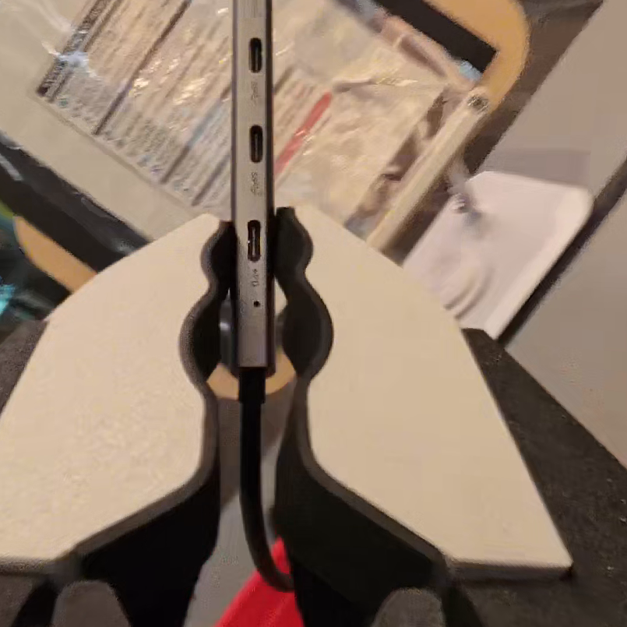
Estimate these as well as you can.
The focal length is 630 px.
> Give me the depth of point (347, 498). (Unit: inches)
Approx. 2.8 in.
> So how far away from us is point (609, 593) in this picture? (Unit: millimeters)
Approx. 67 mm.
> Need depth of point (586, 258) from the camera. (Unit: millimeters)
Approx. 466 mm.
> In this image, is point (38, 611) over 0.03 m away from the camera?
Yep.
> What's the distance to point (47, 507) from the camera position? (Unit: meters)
Approx. 0.067 m.
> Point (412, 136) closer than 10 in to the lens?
Nope.
